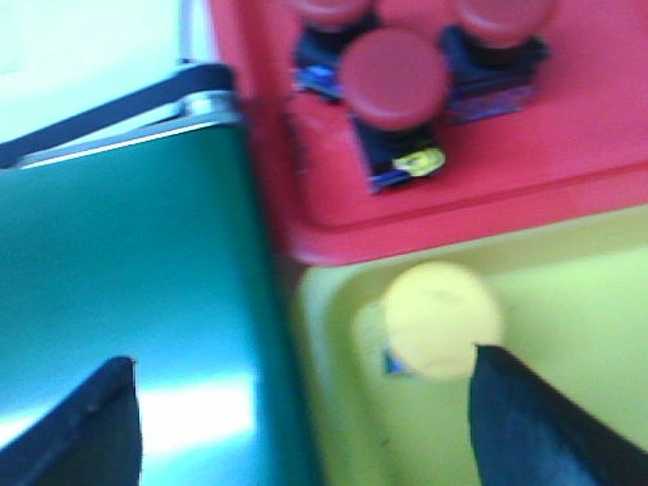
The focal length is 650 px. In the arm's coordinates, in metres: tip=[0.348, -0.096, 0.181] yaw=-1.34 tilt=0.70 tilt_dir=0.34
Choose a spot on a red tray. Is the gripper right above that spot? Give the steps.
Red tray: pixel (621, 130)
Spot straight below the gripper: (349, 426)
Offset right in the picture ≈ 0.127 m
Offset up in the picture ≈ 0.124 m
Picture right, in the arm's axes = (cos(yaw), sin(yaw)) = (cos(-1.34), sin(-1.34)) = (0.229, -0.973)
Picture up, in the arm's axes = (-sin(yaw), cos(yaw)) = (0.973, 0.229)
Move = offset right × picture right + offset up × picture up = 0.127 × (0.229, -0.973) + 0.124 × (0.973, 0.229) = (0.150, -0.095) m
New position = tip + move = (0.348, -0.096) + (0.150, -0.095) = (0.498, -0.191) m
Distance to move = √(0.150² + (-0.095)²) = 0.178 m
Lined up (within 0.02 m)? 0.178 ≥ 0.02, so no
